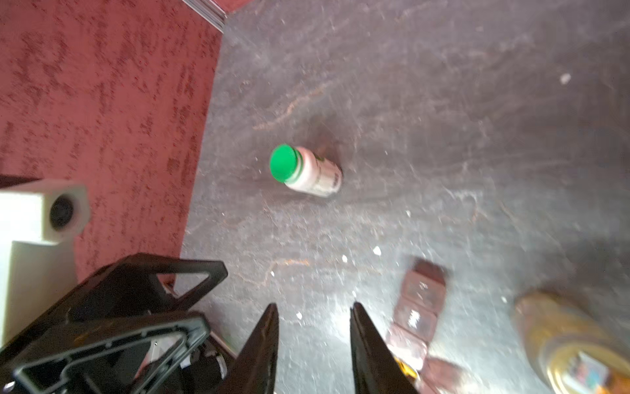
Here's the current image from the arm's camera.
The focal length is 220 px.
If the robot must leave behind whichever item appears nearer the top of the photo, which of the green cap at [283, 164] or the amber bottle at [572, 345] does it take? the amber bottle
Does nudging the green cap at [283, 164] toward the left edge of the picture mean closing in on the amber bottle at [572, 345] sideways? no
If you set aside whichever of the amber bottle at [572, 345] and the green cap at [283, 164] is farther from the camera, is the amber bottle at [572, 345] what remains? yes
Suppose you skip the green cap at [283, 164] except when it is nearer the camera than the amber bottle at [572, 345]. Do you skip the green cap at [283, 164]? yes
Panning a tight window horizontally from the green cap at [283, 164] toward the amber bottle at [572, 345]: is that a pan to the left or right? right
